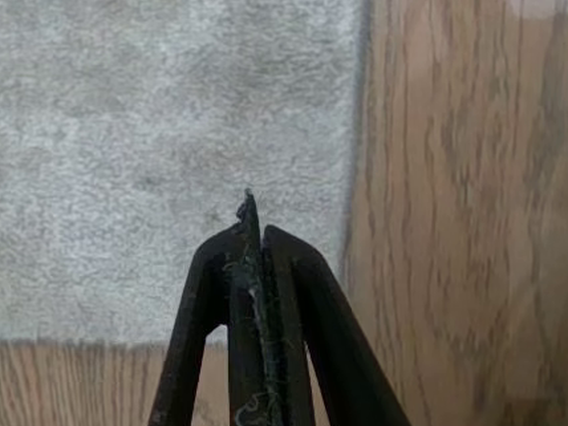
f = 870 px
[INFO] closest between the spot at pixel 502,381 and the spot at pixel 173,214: The spot at pixel 173,214
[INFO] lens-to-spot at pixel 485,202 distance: 19.4in
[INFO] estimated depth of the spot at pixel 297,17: 17.2in
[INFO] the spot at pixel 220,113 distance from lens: 17.5in
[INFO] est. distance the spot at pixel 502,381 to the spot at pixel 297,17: 10.0in
